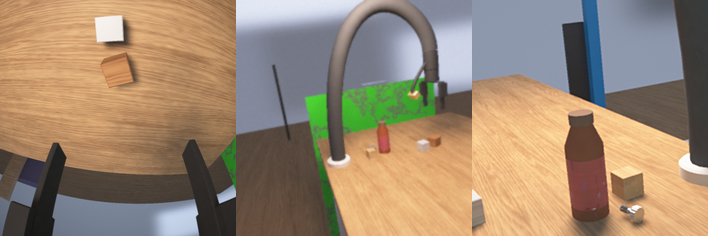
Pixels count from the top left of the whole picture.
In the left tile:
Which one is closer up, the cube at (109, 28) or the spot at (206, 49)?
The cube at (109, 28).
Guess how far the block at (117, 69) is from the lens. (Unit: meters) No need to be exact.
0.17 m.
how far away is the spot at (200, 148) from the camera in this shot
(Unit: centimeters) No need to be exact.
33 cm.
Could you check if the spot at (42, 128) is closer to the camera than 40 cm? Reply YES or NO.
YES.
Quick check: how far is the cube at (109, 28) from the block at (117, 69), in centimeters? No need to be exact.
6 cm.
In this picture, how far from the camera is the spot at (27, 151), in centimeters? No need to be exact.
39 cm.
